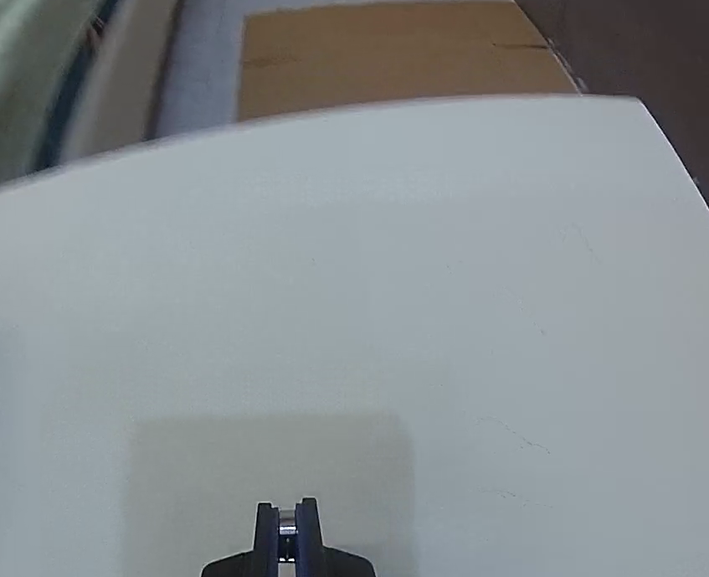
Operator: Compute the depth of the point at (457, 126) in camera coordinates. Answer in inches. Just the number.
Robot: 8.9
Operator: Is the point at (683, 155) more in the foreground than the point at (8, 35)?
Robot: no
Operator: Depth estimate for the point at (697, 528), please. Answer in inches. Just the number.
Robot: 5.1
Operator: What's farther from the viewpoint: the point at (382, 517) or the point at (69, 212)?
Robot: point at (69, 212)
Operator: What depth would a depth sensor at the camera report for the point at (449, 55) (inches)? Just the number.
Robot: 39.4
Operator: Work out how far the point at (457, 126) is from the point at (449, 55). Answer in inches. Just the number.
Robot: 35.4
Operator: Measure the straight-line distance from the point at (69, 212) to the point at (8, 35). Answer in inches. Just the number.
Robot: 14.4
